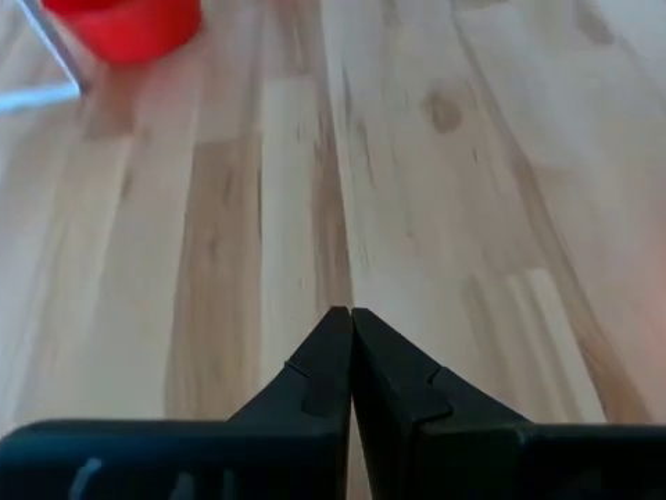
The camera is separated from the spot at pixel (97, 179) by 26.7 cm.
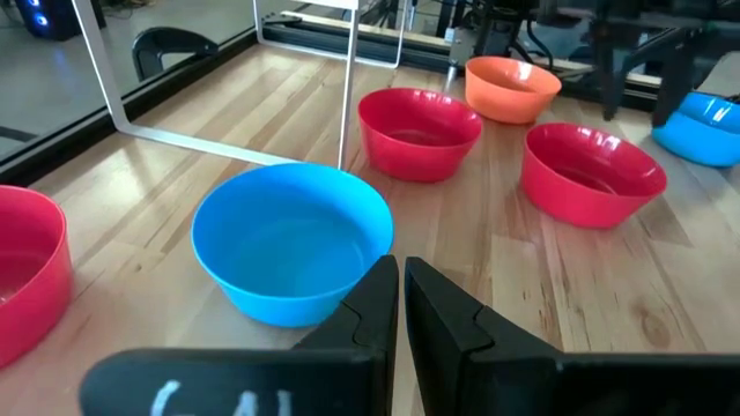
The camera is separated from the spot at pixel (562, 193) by 30.3 cm.
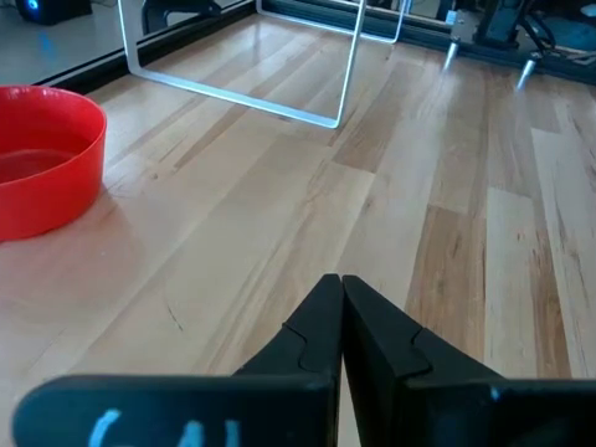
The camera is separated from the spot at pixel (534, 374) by 19.2 cm.
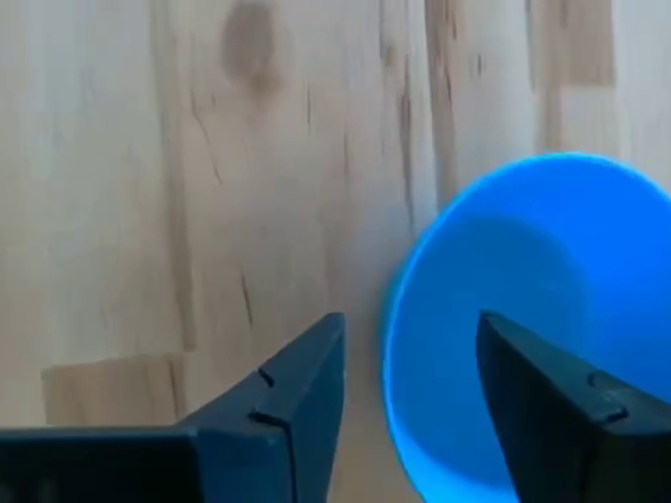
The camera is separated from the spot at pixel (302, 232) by 15.4 cm.
